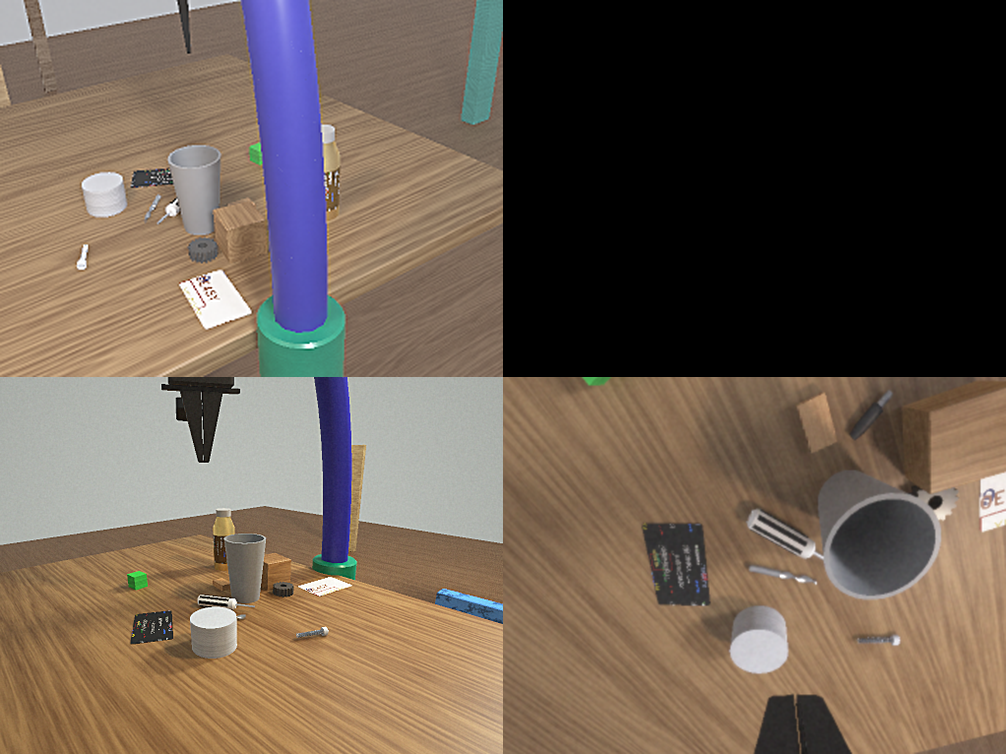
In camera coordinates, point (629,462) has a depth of 28cm.
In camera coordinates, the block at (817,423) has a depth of 26cm.
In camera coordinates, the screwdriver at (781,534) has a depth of 29cm.
